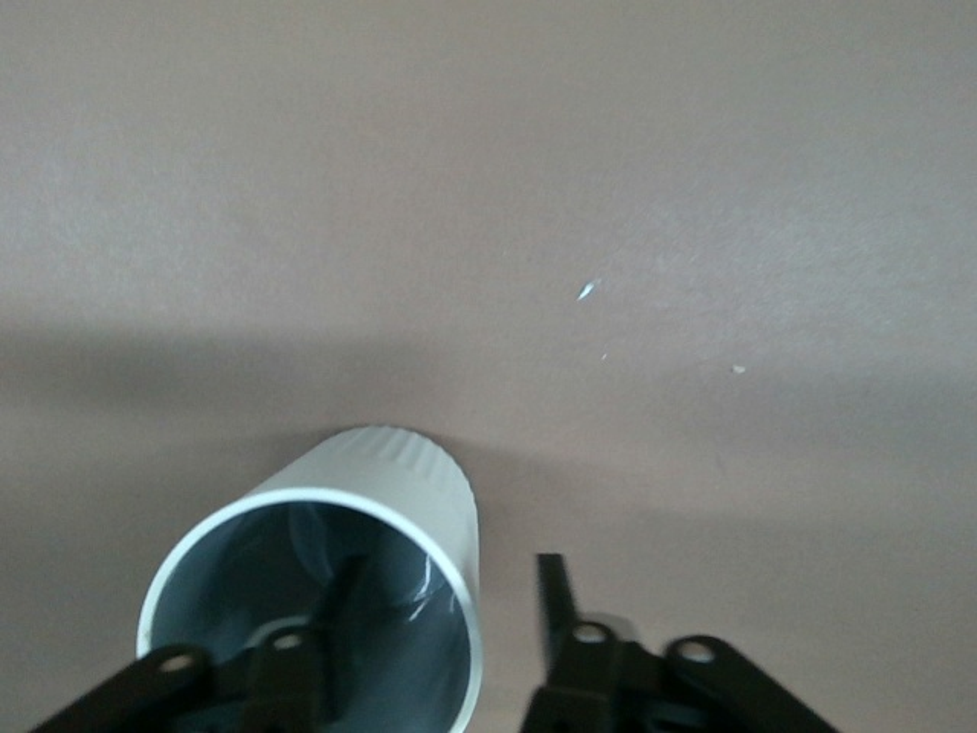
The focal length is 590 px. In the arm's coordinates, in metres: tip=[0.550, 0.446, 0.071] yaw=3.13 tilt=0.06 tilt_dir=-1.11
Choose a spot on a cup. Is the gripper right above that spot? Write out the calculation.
Cup: at (412, 626)
Where the gripper would land: (453, 584)
Offset right in the picture ≈ -0.017 m
Offset up in the picture ≈ -0.028 m
Picture right, in the arm's axes = (cos(yaw), sin(yaw)) = (cos(3.13), sin(3.13)) = (-1.000, 0.012)
Picture up, in the arm's axes = (-sin(yaw), cos(yaw)) = (-0.012, -1.000)
Move = offset right × picture right + offset up × picture up = -0.017 × (-1.000, 0.012) + (-0.028) × (-0.012, -1.000) = (0.017, 0.028) m
New position = tip + move = (0.550, 0.446) + (0.017, 0.028) = (0.567, 0.474) m
Length of the move = √(0.017² + 0.028²) = 0.033 m
Lined up (within 0.02 m)? 0.033 ≥ 0.02, so no
